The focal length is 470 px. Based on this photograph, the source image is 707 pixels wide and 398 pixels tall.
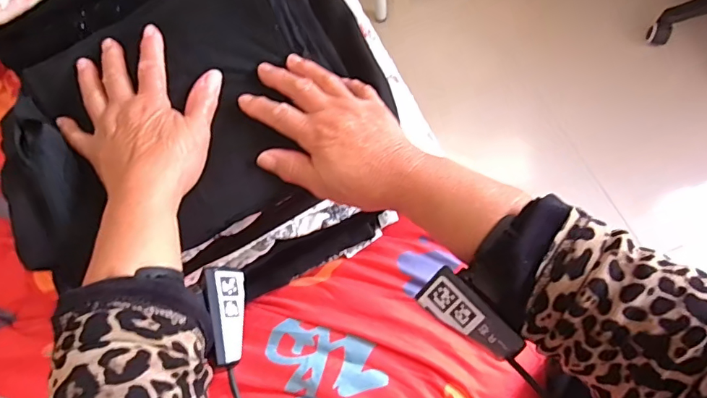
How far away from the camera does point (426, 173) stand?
1.035ft

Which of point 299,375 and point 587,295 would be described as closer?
point 587,295

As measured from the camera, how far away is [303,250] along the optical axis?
1.684ft

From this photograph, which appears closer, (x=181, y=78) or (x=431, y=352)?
(x=181, y=78)

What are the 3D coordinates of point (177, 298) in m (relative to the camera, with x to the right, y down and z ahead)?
(-0.106, 0.060, 0.285)

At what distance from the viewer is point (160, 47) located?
394 millimetres

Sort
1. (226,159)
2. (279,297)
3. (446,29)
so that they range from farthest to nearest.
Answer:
(446,29) → (279,297) → (226,159)

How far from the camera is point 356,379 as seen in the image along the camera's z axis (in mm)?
481

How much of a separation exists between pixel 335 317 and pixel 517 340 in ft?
0.824

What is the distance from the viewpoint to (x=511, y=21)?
4.643 feet

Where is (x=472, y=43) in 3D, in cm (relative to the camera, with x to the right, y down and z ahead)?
(35.8, -46.9, 142.1)

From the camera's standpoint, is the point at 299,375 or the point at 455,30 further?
the point at 455,30

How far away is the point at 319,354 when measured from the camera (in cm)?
49.6

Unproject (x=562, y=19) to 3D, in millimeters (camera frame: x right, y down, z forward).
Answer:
(877, -750, 1980)

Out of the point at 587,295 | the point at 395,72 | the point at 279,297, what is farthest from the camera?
the point at 395,72

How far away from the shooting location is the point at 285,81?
37.9cm

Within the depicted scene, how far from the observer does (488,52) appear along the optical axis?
1418 millimetres

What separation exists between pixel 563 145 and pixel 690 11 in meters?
0.636

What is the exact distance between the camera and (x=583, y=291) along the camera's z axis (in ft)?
0.845

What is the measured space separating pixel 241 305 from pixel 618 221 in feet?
3.180

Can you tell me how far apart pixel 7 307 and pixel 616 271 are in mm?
612

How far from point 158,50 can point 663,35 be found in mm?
1232

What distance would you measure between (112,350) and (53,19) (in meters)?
0.411
